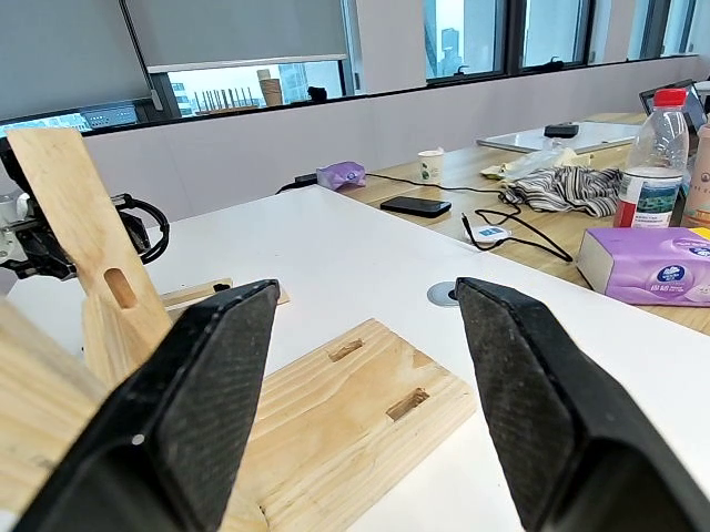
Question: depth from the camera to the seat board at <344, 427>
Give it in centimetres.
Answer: 24.9 centimetres

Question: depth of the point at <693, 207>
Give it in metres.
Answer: 0.480 metres

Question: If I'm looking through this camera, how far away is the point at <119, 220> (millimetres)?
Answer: 242 millimetres

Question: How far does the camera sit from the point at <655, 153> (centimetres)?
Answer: 43.2 centimetres

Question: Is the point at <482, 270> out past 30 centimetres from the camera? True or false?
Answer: True

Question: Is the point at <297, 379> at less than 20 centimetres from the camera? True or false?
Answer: False

